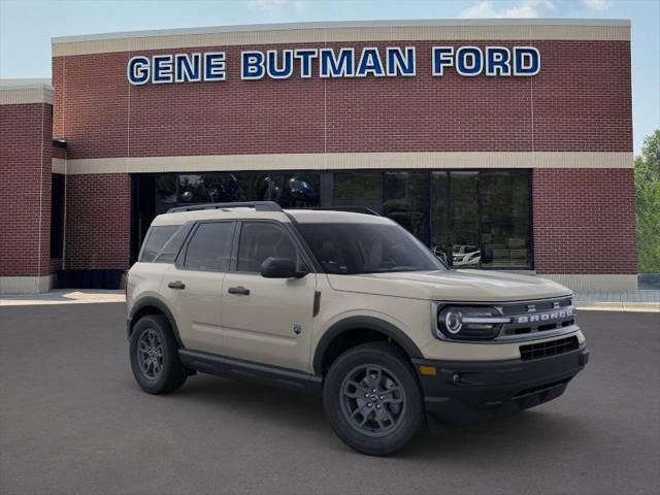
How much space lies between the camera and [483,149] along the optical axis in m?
18.8

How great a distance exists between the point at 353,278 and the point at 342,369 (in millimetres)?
725

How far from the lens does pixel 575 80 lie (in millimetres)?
18828

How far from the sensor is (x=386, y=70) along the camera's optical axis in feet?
62.1

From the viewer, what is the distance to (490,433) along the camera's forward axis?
5207mm

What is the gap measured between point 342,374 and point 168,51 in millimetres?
17824

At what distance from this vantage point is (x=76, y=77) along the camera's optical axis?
20719 millimetres

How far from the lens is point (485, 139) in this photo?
61.6 feet

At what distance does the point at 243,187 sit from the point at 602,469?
54.0 ft

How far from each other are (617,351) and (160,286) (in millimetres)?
6825

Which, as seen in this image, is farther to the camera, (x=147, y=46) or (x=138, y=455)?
(x=147, y=46)

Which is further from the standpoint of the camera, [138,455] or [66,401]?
[66,401]

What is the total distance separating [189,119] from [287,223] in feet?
50.3

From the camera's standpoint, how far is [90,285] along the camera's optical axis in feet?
65.1

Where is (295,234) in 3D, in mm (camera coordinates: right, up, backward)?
(-308, 115, -5445)

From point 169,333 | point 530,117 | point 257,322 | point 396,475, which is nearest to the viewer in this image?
point 396,475

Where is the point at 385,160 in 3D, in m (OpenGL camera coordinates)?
(1.71, 2.69, -18.91)

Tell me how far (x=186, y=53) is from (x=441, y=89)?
8.33 metres

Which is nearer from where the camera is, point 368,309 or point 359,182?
point 368,309

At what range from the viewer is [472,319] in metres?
4.37

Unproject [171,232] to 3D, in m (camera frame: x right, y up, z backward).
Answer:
(-1.80, 0.17, -6.95)

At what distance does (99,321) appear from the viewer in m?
12.7

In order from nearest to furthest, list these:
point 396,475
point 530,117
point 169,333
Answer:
point 396,475 < point 169,333 < point 530,117
